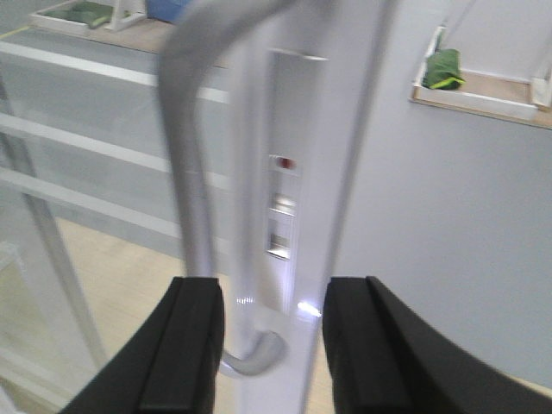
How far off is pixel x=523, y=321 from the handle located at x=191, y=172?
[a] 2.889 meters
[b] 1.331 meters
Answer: [b] 1.331 meters
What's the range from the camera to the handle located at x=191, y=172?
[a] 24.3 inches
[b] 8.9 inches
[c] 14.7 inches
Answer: [b] 8.9 inches
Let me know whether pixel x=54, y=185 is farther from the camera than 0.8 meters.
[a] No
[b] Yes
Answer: [a] No
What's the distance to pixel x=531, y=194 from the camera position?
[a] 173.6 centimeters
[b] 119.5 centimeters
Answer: [a] 173.6 centimeters
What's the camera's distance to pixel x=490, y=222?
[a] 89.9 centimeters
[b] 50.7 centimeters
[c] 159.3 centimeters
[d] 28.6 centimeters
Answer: [c] 159.3 centimeters
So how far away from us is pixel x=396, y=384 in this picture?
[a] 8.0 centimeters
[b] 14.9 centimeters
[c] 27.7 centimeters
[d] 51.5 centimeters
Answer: [a] 8.0 centimeters
